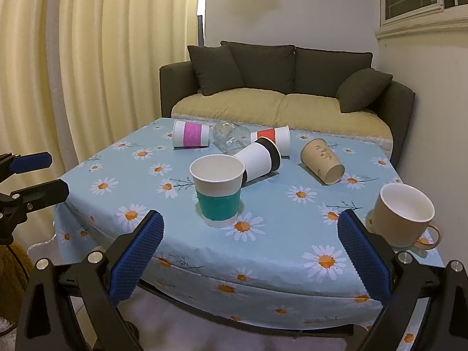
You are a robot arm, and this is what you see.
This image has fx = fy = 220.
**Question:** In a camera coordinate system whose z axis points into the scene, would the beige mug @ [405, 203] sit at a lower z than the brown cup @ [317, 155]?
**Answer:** Yes

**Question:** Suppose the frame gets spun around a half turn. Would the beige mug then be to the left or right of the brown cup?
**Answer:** Left

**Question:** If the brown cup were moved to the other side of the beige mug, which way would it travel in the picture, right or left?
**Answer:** Right

